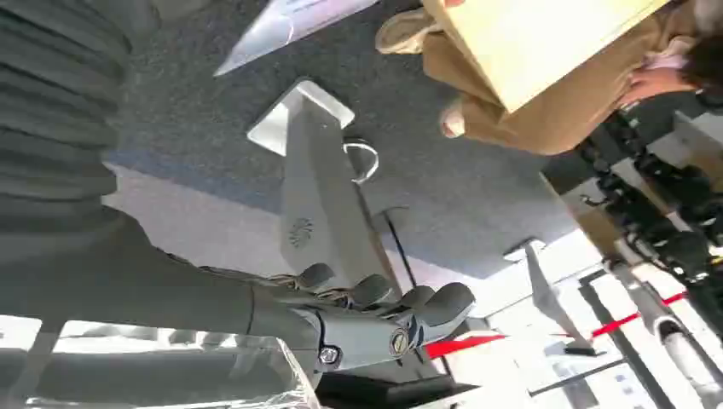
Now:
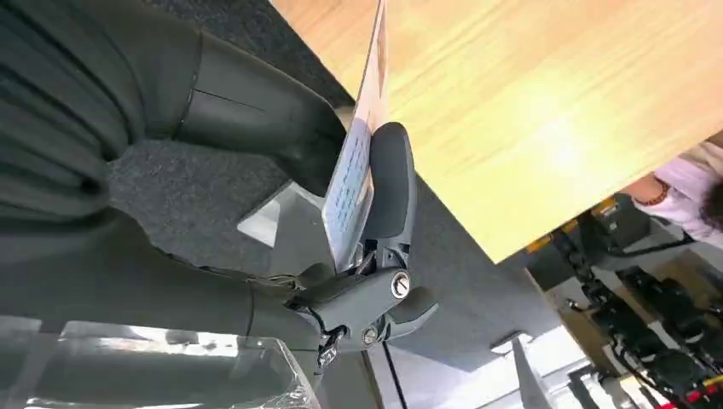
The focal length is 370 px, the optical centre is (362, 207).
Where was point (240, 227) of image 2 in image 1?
[250, 135]
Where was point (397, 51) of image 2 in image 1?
out of view
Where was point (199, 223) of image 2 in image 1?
[209, 134]
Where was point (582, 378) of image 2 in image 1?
[593, 283]
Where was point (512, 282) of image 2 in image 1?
[526, 188]
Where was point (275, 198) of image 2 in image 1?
[282, 102]
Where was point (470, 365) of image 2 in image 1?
[483, 273]
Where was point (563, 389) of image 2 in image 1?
[574, 293]
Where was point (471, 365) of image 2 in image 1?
[484, 272]
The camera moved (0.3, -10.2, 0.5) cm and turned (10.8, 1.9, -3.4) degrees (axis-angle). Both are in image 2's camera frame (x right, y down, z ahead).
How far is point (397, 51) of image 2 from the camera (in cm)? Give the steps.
Match in image 1: out of view, so can't triangulate
Depth ≈ 26.7 cm
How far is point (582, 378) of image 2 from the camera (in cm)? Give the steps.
Match in image 1: (593, 283)
Lens distortion: small
Corrected for the turn = (593, 283) rotated by (-10.8, -1.9, 3.4) degrees = (583, 371)
Parallax in y = 371 − 378 = -7 px, too small to triangulate
Depth ≈ 451.7 cm
